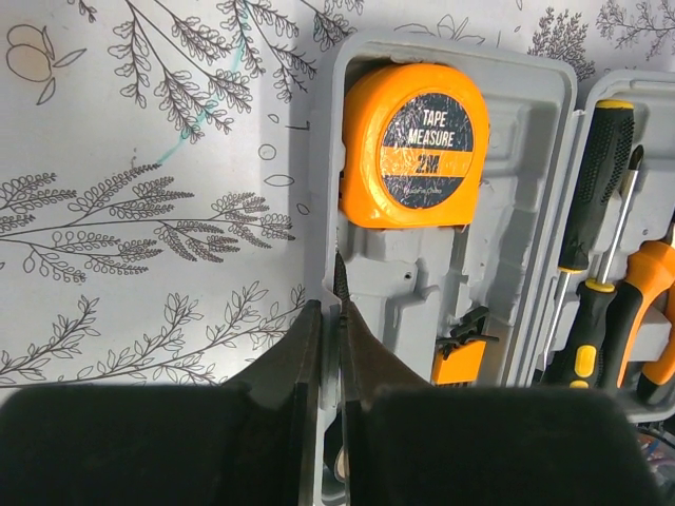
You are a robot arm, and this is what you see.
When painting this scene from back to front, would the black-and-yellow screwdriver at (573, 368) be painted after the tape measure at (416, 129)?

no

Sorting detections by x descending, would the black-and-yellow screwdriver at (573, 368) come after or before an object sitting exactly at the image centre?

before

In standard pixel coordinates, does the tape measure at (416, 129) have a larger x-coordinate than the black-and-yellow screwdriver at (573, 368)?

no

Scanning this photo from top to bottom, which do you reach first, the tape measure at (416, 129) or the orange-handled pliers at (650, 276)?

the tape measure

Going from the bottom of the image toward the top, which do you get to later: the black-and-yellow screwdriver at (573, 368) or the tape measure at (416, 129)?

the tape measure

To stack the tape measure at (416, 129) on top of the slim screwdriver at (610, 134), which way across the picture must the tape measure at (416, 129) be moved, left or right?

right

